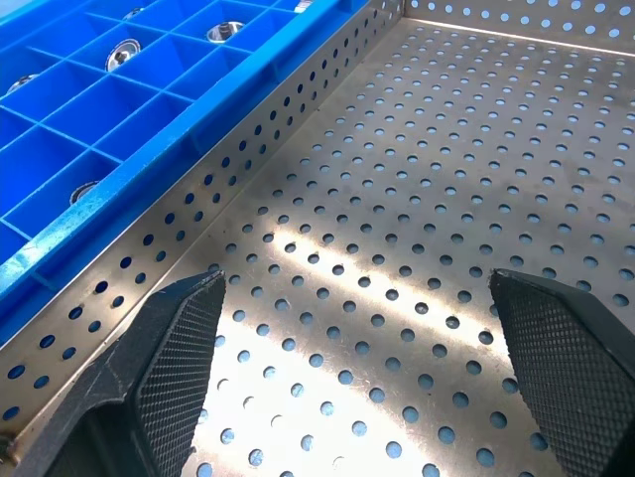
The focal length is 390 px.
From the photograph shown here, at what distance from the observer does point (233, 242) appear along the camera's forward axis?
24.6 cm

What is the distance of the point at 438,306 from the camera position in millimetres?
205

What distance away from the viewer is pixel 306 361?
0.645 ft

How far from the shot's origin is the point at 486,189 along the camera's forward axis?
0.249 m

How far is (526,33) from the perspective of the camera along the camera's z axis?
35.1 cm

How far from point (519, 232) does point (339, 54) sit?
0.195 m

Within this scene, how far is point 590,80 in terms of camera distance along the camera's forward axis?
1.011 feet

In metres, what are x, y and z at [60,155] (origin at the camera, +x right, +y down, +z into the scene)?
(-0.167, -0.055, 0.260)

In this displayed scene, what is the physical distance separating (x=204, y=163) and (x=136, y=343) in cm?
17.7

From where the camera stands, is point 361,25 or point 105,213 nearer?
point 105,213

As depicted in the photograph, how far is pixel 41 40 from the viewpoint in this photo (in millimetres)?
320

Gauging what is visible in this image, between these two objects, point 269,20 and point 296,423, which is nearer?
point 296,423

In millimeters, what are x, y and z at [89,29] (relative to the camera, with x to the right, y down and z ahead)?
(-197, -185, 347)

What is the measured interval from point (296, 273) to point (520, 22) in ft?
1.024

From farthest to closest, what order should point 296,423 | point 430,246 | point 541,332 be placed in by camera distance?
point 430,246
point 296,423
point 541,332

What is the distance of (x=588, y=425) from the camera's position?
0.214 ft

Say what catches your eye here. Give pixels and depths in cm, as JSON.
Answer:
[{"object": "perforated floor", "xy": [398, 199], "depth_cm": 25.2}]

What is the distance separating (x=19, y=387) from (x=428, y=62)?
1.188ft
